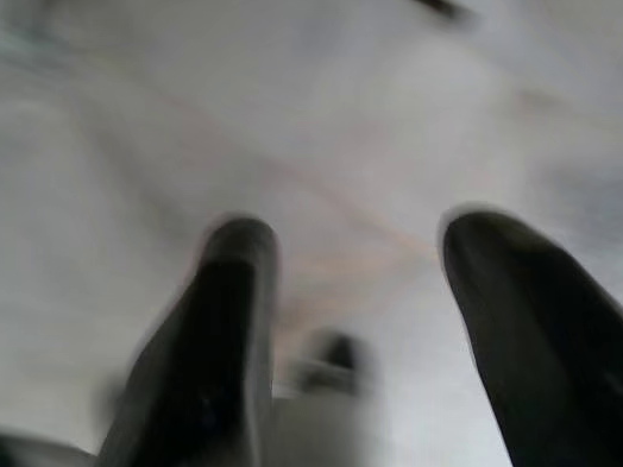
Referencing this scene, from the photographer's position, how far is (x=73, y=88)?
76.3 centimetres

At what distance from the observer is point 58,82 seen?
30.15 inches

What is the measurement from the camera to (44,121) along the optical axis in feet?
2.500

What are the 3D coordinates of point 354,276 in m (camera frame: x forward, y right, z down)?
(0.631, 0.057, 0.056)

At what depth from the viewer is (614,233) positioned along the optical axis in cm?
60.0

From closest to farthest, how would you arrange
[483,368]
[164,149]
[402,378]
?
[483,368] → [402,378] → [164,149]

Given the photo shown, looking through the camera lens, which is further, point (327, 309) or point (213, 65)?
point (213, 65)

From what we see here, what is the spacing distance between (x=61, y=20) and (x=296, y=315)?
24.62 inches

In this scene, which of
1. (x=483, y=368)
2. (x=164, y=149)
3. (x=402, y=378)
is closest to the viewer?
(x=483, y=368)

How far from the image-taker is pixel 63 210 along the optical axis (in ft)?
2.444

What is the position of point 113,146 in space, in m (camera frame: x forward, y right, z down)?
(0.748, -0.313, -0.137)

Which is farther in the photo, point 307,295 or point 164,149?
point 164,149

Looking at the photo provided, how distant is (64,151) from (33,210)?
0.107 metres

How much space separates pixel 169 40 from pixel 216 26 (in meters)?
0.081

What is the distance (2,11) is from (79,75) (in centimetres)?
18.8

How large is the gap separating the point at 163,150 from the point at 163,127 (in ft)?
0.122

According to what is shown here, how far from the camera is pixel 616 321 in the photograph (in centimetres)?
6.5

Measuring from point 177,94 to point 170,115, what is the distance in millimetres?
37

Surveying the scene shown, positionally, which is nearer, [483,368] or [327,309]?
[483,368]

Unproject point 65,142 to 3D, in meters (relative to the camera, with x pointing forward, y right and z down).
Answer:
(0.755, -0.394, -0.147)

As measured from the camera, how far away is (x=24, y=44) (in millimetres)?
778

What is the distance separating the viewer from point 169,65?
761mm

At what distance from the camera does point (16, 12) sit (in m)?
0.785
